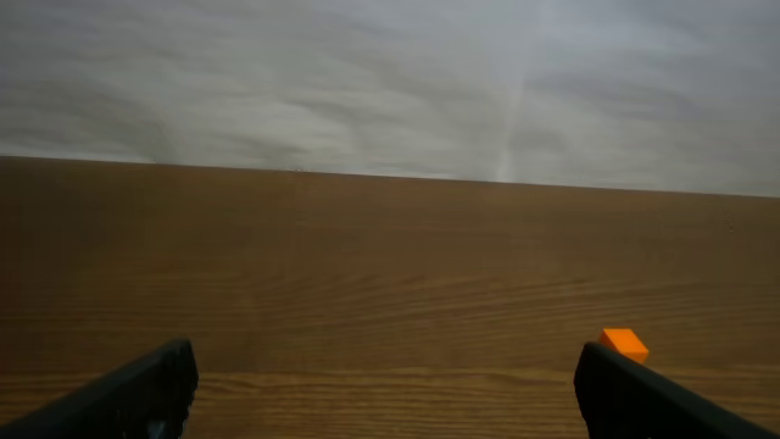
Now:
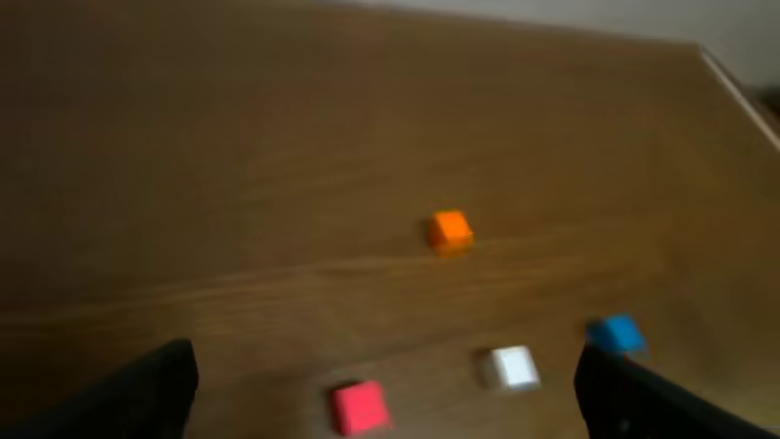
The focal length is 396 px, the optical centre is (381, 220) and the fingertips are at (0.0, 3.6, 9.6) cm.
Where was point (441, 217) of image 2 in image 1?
[611, 333]
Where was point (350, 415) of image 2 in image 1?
out of view
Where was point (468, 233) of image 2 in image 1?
[643, 350]
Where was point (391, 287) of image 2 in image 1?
[566, 398]
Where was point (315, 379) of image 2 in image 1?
out of view
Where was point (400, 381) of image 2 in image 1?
out of view
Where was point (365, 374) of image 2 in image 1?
out of view
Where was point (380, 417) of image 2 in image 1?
out of view
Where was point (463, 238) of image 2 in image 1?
[639, 354]
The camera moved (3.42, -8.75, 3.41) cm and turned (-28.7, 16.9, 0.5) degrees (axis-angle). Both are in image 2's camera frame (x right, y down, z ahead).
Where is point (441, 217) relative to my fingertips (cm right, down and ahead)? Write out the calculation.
In image 1: (611, 333)
Lens distortion: small
Without the rotation = (611, 333) rotated by (28.7, -16.9, -0.5) degrees = (471, 126)
Shift in y = 126 − 217 = -91 px
Pixels from centre = 126 − 220 = -94 px
Depth = (focal length × move down − pixels from centre × move ahead) ÷ shift = (396 × (-8.75) − (-94) × 3.41) ÷ (-91) = (-3465 − (-320.54)) ÷ (-91) = -3144.46 ÷ (-91) = 34.6 cm
Right of the camera = (x − centre x) × depth ÷ focal length = (441 − 381) × 34.6 ÷ 396 = 5.2 cm
Down from the camera = (y − centre y) × depth ÷ focal length = (217 − 220) × 34.6 ÷ 396 = -0.3 cm
From the fingertips = (right, down, depth) − fingertips = (5.2, -0.3, 34.6) − (0.0, 3.6, 9.6) = (5.2, -3.9, 25.0) cm
If I closed now, would that point be between the fingertips? no
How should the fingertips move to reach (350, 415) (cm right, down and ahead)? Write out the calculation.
In image 1: out of view, so can't triangulate
Estimated depth ≈ 24.7 cm
Right of the camera = (x − centre x) × depth ÷ focal length = (350 − 381) × 24.7 ÷ 396 = -1.9 cm
Down from the camera = (y − centre y) × depth ÷ focal length = (415 − 220) × 24.7 ÷ 396 = 12.2 cm
From the fingertips = (right, down, depth) − fingertips = (-1.9, 12.2, 24.7) − (0.0, 3.6, 9.6) = (-1.9, 8.6, 15.1) cm
If I closed now, would that point be between the fingertips? no
